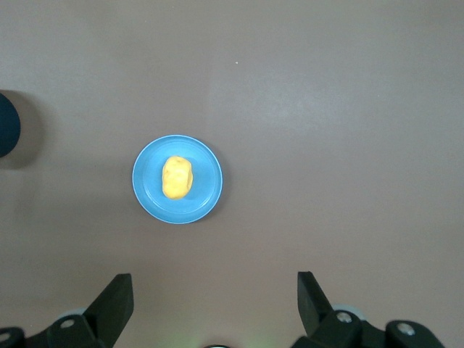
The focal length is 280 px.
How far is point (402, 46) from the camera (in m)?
0.591
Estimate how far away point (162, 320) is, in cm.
70.2
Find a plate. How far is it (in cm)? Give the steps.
Position in the image: (187, 209)
Edges: (132, 179), (222, 179)
Size in pixels = 222 - 132 = 90 px
Actual size ≈ 19.9 cm
Depth = focal length · actual size / size in pixels = 280 · 19.9 / 90 = 61.9 cm
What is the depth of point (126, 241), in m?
0.670
